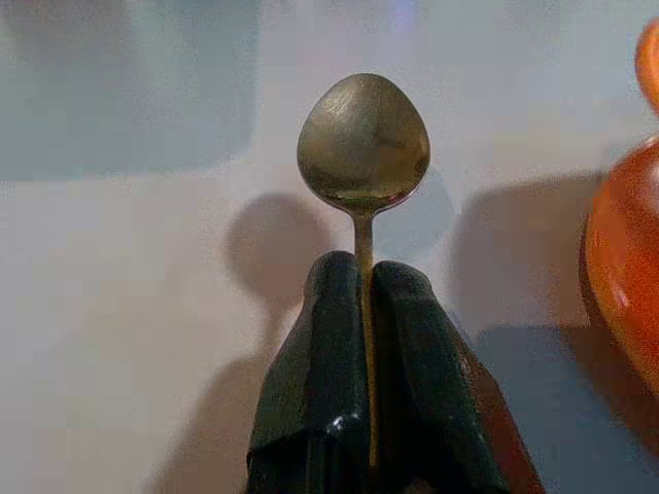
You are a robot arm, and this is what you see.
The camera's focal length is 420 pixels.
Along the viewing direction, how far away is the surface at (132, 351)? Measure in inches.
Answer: Around 4.5 inches.
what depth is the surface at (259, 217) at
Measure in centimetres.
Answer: Around 15.4 centimetres.
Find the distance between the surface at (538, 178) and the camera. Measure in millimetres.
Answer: Around 168 millimetres.
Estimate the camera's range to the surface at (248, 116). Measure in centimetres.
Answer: Around 21.4 centimetres.
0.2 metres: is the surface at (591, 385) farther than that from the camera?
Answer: No.
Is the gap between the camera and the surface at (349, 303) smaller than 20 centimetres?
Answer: Yes.
